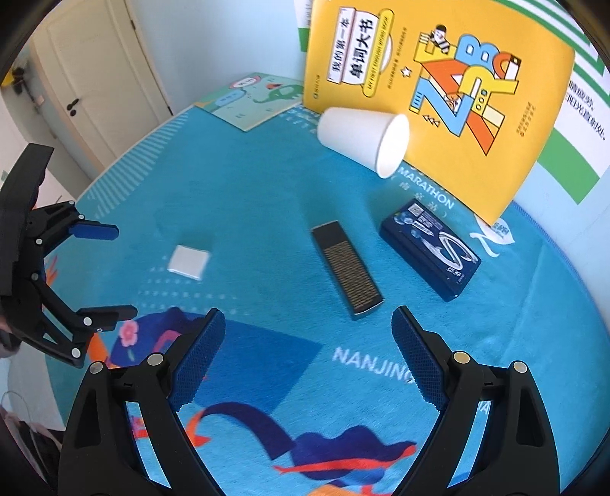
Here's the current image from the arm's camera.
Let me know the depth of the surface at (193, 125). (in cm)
Somewhere near 35.5 cm.
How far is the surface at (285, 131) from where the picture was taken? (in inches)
I'd estimate 11.9 in.
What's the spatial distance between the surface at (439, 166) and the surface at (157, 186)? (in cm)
I get 37.0 cm.
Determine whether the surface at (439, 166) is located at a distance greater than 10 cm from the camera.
yes
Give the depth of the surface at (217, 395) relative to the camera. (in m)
Its depth is about 0.154 m.
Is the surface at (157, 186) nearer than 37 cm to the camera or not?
yes
